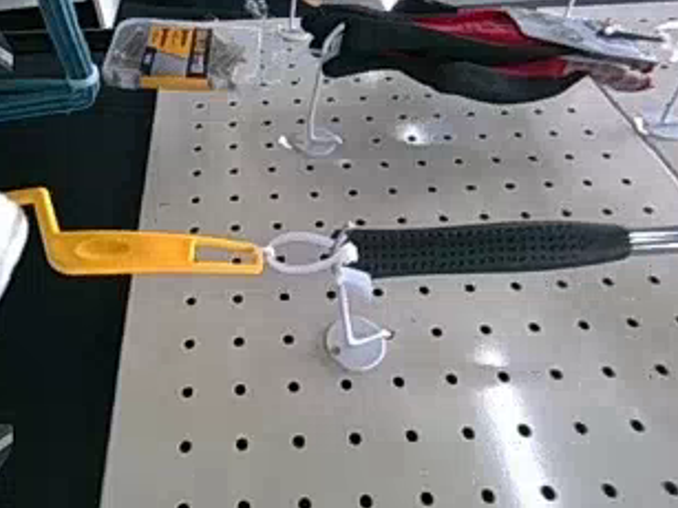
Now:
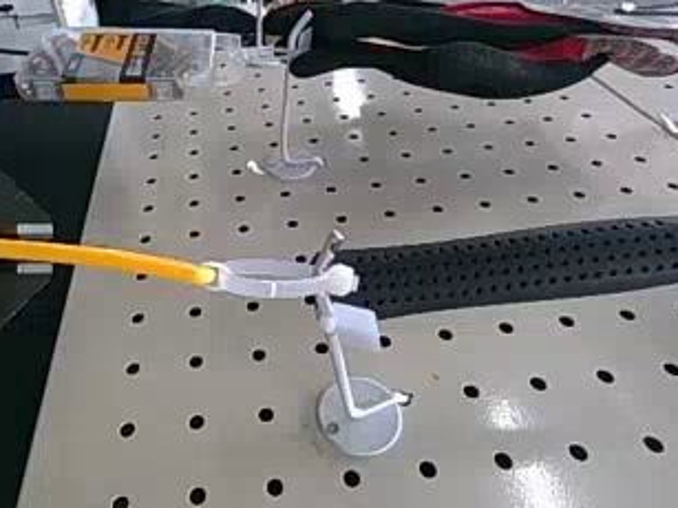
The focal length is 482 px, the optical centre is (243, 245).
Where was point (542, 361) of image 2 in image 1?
[491, 313]
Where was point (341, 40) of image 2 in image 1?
[365, 50]
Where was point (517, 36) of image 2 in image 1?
[510, 55]
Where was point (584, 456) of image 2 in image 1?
[506, 379]
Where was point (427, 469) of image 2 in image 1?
[398, 381]
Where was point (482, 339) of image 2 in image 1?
[451, 295]
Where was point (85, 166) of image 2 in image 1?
[132, 125]
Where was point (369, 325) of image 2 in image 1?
[366, 283]
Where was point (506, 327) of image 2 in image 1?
[470, 288]
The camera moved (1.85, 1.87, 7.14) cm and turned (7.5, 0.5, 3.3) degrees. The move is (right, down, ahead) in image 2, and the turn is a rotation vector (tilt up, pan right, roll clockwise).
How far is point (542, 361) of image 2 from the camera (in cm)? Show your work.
Match in image 1: (491, 313)
Lens distortion: small
With the camera's turn undone = (491, 313) rotated by (-7.5, -0.5, -3.3) degrees = (497, 364)
Shift in x = 497 - 542 = -45 px
Pixels from centre = 497 - 243 = 254 px
Depth = (focal length * move right - pixels from centre * move ahead) / shift = (482 * 1.85 - 254 * 7.14) / (-45) = (891.7 - 1813.56) / (-45) = -921.86 / (-45) = 20.5 cm
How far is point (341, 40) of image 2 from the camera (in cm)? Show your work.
Match in image 1: (365, 50)
Lens distortion: small
With the camera's turn undone = (365, 50) rotated by (-7.5, -0.5, -3.3) degrees = (346, 114)
Shift in y = 114 - 40 = 74 px
Pixels from centre = 114 - 245 = -131 px
Depth = (focal length * move down - pixels from centre * move ahead) / shift = (482 * 1.87 - (-131) * 7.14) / 74 = (901.34 - (-935.34)) / 74 = 1836.68 / 74 = 24.8 cm
